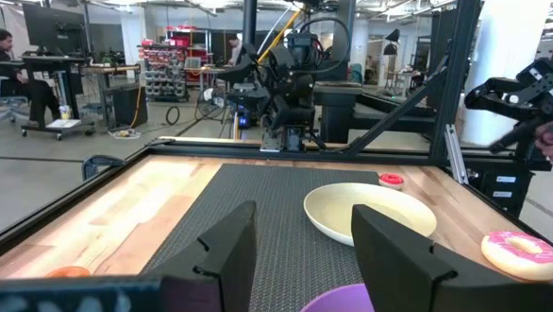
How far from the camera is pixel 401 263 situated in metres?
0.073

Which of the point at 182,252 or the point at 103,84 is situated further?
the point at 103,84

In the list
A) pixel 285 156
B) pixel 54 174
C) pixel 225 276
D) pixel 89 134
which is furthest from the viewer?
pixel 89 134

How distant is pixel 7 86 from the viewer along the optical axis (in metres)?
3.487

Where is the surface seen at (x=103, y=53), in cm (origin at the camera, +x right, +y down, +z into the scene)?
(-245.5, -145.1, 436.5)

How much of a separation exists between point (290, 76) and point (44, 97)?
3840 millimetres

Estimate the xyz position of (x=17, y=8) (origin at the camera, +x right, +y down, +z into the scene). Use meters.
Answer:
(-3.120, -1.778, 3.735)

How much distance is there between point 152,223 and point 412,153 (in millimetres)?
594

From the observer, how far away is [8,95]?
3510 millimetres

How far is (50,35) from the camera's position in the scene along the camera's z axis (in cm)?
328.2

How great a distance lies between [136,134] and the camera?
3.490 metres

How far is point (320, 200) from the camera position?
0.502 m

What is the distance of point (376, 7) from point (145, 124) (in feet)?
10.808

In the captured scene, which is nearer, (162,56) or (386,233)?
(386,233)

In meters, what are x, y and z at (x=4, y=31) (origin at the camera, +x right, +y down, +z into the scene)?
(-2.997, -1.366, 3.410)

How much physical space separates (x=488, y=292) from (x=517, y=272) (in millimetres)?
401

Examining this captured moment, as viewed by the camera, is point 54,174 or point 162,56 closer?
point 54,174

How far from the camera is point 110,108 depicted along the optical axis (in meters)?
3.559

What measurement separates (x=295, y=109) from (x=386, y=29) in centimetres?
395.3

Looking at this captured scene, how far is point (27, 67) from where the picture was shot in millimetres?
3208

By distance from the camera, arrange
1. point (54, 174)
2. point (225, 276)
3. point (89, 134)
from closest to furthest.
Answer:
point (225, 276) → point (54, 174) → point (89, 134)

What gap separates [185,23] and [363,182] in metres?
4.725

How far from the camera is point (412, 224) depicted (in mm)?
440
